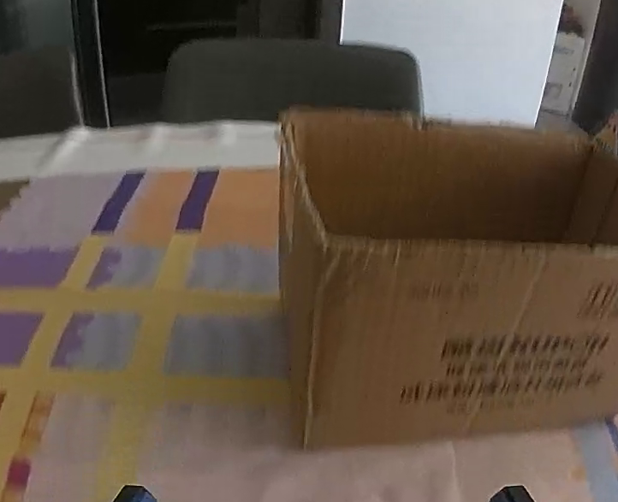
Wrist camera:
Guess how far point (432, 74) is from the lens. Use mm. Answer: approximately 1397 mm
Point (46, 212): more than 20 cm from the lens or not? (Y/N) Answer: Y
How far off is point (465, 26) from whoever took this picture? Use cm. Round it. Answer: approximately 131 cm
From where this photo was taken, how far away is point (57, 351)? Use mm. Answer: approximately 352 mm
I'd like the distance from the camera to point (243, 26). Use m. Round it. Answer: approximately 1.60 m
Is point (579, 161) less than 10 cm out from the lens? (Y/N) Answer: N
